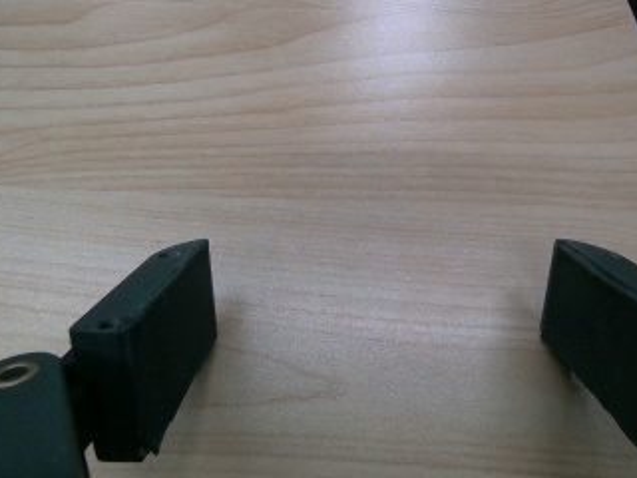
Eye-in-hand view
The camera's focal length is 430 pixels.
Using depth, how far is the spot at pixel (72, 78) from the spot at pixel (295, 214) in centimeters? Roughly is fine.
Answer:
10 centimeters
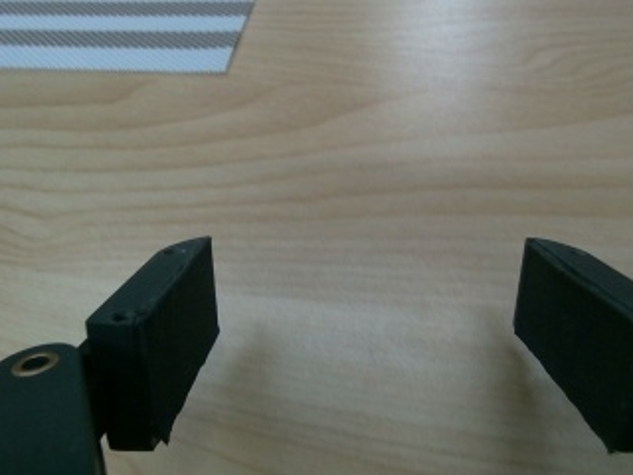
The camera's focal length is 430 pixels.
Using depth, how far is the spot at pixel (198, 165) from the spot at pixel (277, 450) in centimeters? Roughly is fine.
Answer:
10 centimeters
